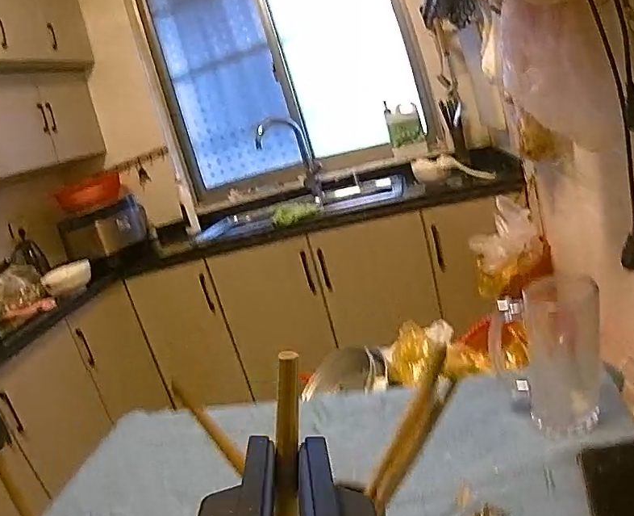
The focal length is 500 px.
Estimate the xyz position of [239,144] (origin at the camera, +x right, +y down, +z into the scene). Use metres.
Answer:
(-0.349, -0.526, 2.220)

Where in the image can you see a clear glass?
(562, 362)

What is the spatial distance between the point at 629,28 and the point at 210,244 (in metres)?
1.41

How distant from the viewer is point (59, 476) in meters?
1.19

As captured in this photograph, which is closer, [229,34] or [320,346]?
[320,346]

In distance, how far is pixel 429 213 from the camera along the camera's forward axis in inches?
57.77

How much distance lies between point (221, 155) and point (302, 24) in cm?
71.0

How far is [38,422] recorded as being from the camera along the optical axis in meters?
1.18

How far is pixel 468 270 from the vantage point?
1494mm

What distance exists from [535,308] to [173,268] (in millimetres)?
1430

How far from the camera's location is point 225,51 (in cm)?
211.1

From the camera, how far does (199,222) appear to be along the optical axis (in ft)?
6.79

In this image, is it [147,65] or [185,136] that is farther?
[185,136]

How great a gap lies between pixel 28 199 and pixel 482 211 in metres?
1.86

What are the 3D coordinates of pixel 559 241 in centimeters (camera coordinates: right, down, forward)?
(59.3, -5.5, 111.6)

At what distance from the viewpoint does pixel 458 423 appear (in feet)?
1.70

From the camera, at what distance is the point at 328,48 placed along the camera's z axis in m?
2.00

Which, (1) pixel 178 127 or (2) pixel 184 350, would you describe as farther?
(1) pixel 178 127
